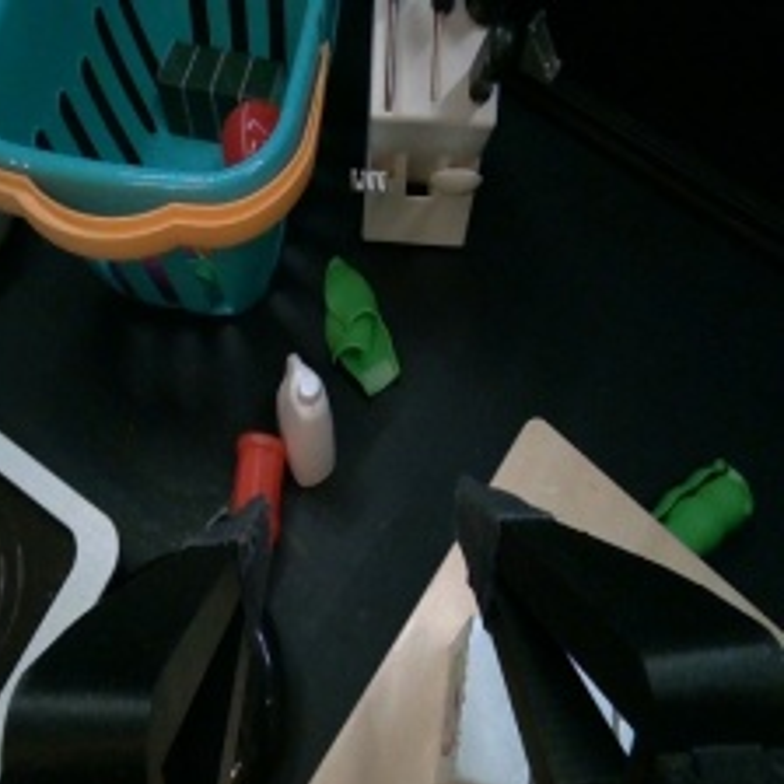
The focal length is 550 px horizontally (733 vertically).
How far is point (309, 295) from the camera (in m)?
0.411
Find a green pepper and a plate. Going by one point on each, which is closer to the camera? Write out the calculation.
Green pepper: pixel (355, 323), depth ~ 37.5 cm
Plate: pixel (551, 474), depth ~ 27.8 cm
Compare the depths: 27.8 < 37.5
Closer: plate
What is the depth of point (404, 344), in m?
0.395
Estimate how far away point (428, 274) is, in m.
0.414
